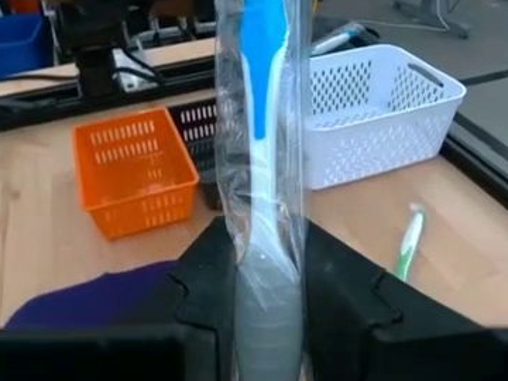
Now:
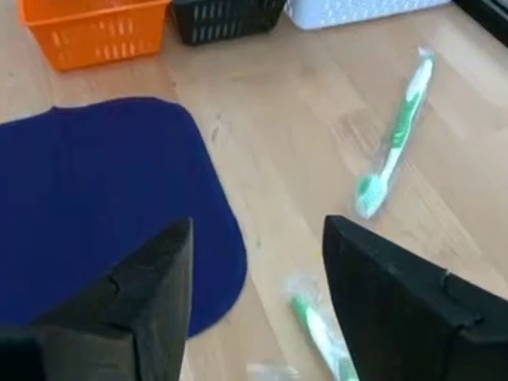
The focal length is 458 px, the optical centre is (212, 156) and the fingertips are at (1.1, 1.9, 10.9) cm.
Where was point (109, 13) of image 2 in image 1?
[149, 195]
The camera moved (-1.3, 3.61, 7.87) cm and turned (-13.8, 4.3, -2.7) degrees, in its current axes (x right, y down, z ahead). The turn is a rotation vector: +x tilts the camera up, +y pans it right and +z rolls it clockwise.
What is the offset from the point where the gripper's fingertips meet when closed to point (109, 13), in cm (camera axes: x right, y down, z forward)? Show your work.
Same point in image 1: (149, 195)
Lens distortion: small
Corrected for the turn = (149, 195) rotated by (13.8, -4.3, 2.7) degrees = (113, 80)
Shift in y = 80 - 13 = 67 px
Pixels from centre = 80 - 156 = -76 px
Depth = (focal length × move down - pixels from centre × move ahead) / shift = (458 × 3.61 - (-76) × 7.87) / 67 = (1653.38 - (-598.12)) / 67 = 2251.5 / 67 = 33.6 cm
Right of the camera = (x - centre x) × depth / focal length = (109 - 212) × 33.6 / 458 = -7.6 cm
Down from the camera = (y - centre y) × depth / focal length = (13 - 156) × 33.6 / 458 = -10.5 cm
From the fingertips = (right, down, depth) - fingertips = (-7.6, -10.5, 33.6) - (1.1, 1.9, 10.9) = (-8.7, -12.4, 22.7) cm
If I closed now, would that point be between the fingertips? no
